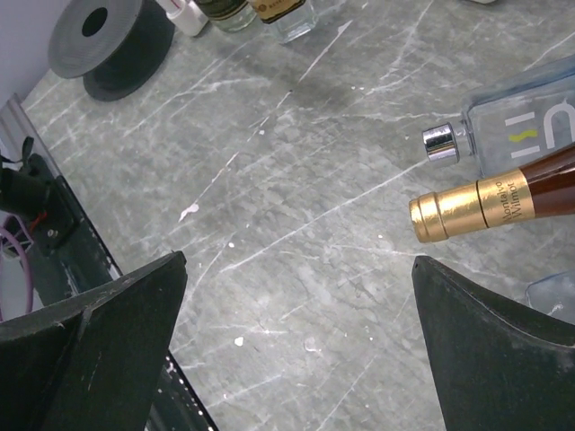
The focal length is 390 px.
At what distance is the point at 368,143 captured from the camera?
41.2 cm

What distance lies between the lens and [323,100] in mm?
455

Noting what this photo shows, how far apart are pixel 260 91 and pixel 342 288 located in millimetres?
278

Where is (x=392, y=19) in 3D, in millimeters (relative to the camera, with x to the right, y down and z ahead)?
(123, -230, 446)

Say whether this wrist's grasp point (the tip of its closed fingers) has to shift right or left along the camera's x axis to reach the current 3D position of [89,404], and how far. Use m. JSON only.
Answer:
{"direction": "left", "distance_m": 0.048}

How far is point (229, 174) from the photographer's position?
485 millimetres

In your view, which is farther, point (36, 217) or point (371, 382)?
point (36, 217)

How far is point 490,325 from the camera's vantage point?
0.080 metres

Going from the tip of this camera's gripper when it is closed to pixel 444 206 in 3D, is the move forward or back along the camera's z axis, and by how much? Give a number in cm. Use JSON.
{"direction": "forward", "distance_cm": 6.2}

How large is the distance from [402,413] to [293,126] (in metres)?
0.320

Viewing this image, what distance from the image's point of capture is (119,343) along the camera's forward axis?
0.332ft

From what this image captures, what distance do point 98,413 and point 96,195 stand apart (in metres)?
0.555

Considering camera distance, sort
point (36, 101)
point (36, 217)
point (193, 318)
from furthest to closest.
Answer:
point (36, 101), point (36, 217), point (193, 318)

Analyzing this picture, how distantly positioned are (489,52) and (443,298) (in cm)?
36.8

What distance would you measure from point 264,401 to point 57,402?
334mm

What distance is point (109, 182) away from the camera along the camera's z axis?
58.5 centimetres

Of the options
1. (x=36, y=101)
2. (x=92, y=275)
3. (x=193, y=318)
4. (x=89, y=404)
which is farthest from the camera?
(x=36, y=101)

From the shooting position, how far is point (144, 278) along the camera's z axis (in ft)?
0.381

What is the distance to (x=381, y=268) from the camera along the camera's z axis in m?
0.366

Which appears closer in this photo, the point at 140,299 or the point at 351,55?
the point at 140,299

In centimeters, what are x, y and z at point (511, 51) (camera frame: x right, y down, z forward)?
(22.3, -16.3, 37.1)

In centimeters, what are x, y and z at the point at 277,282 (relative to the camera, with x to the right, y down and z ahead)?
(-1.0, 7.0, 41.2)

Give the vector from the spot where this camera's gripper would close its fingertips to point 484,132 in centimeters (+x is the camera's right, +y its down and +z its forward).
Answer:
(13.6, -7.7, 11.7)

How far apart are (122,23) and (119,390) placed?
0.608 m

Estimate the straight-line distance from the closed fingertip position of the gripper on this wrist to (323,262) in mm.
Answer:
249

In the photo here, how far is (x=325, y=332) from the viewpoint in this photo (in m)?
0.372
